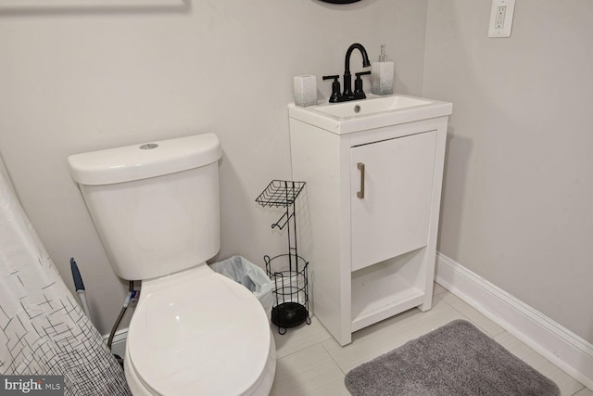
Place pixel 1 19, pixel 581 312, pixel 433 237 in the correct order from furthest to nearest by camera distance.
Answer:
1. pixel 433 237
2. pixel 581 312
3. pixel 1 19

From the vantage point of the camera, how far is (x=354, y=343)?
5.15 ft

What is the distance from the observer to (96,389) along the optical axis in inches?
50.5

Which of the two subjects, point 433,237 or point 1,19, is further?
point 433,237

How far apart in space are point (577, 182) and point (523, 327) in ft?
1.99

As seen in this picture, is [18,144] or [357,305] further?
[357,305]

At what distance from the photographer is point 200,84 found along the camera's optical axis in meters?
1.37

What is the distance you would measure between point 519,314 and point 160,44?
1.61 metres

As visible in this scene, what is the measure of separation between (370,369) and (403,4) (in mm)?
1406

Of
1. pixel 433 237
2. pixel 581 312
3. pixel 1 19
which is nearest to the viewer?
pixel 1 19

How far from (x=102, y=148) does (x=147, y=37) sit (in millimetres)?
383

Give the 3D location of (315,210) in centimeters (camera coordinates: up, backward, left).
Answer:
(-5, -149, -7)

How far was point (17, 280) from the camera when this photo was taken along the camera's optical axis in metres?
1.11

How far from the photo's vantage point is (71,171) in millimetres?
1172

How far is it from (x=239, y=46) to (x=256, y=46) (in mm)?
61

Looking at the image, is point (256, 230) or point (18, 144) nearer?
point (18, 144)

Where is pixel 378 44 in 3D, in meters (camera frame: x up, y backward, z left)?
(0.62, -1.62, -0.33)

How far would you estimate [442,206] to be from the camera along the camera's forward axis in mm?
1806

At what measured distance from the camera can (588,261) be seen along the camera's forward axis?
1.28 meters

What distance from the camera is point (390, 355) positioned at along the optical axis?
4.89 ft

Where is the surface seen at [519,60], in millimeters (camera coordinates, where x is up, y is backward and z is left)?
(461, -1349, -749)

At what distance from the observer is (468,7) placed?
1.49 metres

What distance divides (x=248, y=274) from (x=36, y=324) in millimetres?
710
